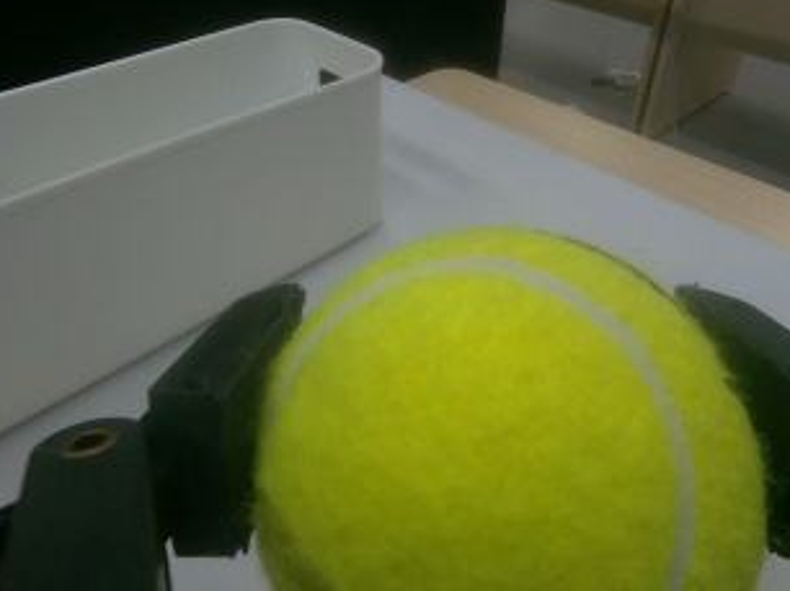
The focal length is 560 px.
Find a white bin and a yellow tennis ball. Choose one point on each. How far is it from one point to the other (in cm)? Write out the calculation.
White bin: pixel (125, 218), depth ≈ 21.1 cm
Yellow tennis ball: pixel (509, 419), depth ≈ 5.3 cm
Difference across the image ≈ 13.0 cm
Depth difference = 21.1 - 5.3 = 15.8 cm
Distance = √(difference across the image² + depth difference²) = √(13.0² + 15.8²) = 20.5 cm
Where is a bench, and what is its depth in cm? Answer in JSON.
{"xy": [509, 181], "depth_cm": 36.2}
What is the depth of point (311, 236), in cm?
28.5
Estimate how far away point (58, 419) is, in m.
0.23
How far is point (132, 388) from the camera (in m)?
0.24
